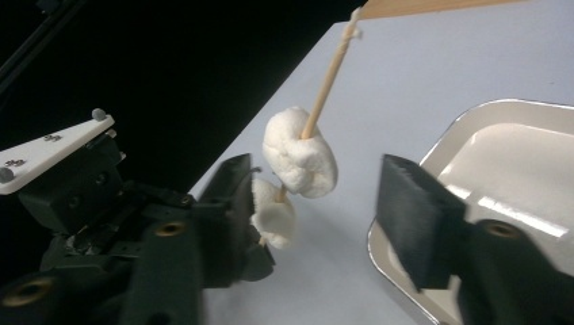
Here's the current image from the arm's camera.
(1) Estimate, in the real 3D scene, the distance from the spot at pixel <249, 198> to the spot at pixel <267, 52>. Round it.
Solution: 41 inches.
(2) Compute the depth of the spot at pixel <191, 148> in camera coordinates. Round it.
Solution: 42 inches.
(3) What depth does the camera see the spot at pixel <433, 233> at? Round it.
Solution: 3 inches.
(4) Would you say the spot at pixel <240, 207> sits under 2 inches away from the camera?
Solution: No.
